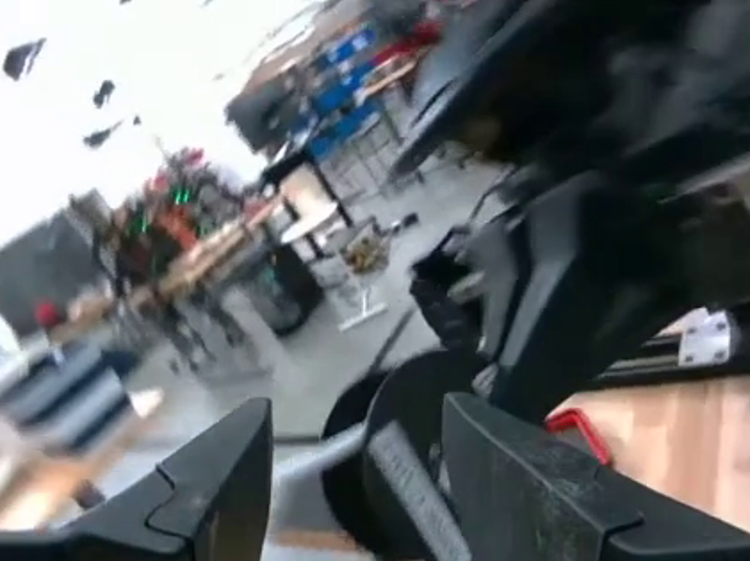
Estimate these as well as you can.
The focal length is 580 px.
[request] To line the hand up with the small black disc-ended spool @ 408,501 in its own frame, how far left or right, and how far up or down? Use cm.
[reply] 1.7 cm to the right, then 4.4 cm down.
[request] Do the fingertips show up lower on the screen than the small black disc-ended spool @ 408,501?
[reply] No.
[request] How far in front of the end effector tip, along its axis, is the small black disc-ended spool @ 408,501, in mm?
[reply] 34 mm forward.
